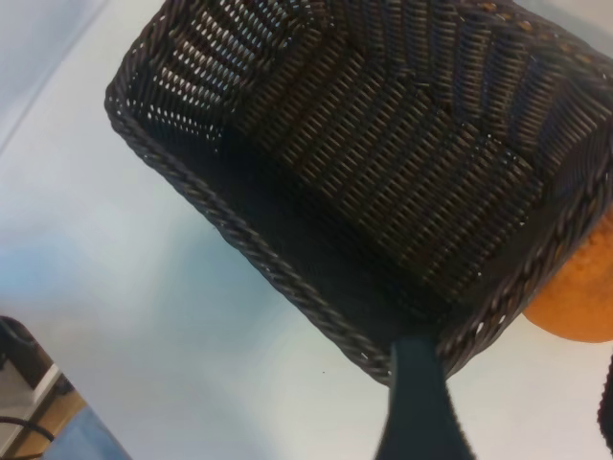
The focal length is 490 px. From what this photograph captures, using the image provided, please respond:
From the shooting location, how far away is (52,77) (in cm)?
55.4

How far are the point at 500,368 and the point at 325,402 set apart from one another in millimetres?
125

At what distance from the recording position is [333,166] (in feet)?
1.302

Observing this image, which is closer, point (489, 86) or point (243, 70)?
point (489, 86)

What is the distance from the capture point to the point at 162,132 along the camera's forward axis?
376 mm

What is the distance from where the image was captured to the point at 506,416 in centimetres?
32.3

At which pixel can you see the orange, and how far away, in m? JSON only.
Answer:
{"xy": [579, 288], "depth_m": 0.265}

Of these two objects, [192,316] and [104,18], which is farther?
[104,18]

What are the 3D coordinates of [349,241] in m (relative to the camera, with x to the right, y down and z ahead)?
(0.030, 0.017, 0.376)

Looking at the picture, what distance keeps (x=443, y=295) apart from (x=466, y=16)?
0.595 feet

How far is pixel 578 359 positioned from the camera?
1.042 ft

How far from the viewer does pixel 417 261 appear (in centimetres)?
35.8

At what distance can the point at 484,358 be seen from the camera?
335 mm

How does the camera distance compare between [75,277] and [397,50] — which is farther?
[75,277]

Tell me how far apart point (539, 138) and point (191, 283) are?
293 millimetres

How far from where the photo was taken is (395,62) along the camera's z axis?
0.384 m

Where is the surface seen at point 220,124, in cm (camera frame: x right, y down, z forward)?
(-7.9, -8.4, 43.4)

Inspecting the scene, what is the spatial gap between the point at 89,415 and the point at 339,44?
376 mm
